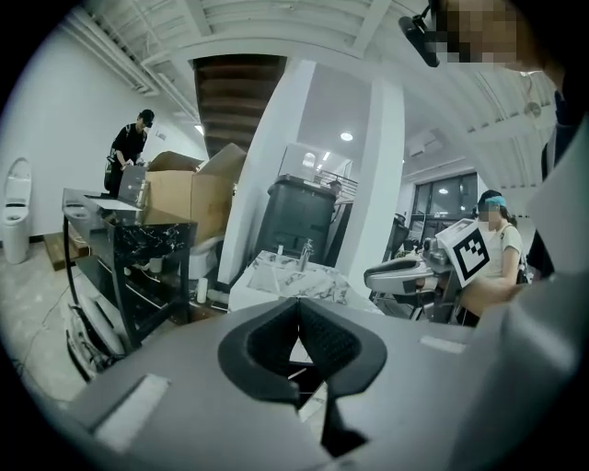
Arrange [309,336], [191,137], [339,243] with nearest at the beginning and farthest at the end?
[309,336] → [339,243] → [191,137]

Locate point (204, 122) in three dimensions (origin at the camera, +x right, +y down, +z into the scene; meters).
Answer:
(-1.458, -1.769, 1.618)

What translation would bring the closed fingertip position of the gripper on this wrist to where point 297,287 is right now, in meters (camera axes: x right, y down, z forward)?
(-0.001, 0.218, 0.560)

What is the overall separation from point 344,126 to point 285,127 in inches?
105.70

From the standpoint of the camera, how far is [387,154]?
738 mm

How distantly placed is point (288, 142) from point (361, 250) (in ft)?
6.915

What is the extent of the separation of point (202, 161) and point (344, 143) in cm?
387.0

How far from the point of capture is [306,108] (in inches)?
110.54

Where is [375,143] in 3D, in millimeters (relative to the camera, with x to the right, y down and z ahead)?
(550, -621, 785)

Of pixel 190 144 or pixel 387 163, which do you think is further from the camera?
pixel 190 144

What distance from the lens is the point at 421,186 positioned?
196.51 inches

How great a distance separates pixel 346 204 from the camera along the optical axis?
1341 mm

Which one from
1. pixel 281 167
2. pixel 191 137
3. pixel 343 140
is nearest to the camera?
pixel 281 167

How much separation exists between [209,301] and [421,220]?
25.672 feet

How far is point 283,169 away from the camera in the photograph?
79.15 inches

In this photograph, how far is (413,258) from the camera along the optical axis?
0.637ft

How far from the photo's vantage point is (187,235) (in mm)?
641

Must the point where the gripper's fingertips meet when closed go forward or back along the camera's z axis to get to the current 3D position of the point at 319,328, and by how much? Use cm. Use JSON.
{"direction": "back", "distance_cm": 3.4}

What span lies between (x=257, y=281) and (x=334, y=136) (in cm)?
430.7

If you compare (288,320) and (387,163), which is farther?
(387,163)

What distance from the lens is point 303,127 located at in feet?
10.656

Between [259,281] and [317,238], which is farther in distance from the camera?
[317,238]

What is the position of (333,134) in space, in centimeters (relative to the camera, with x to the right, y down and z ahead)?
(102.9, -273.7, 329.7)

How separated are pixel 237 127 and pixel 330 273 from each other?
2394mm

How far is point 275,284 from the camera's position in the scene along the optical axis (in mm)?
553

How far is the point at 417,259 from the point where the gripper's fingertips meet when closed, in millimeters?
207

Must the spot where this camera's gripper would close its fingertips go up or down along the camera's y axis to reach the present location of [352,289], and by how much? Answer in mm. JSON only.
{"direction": "down", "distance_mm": 176}
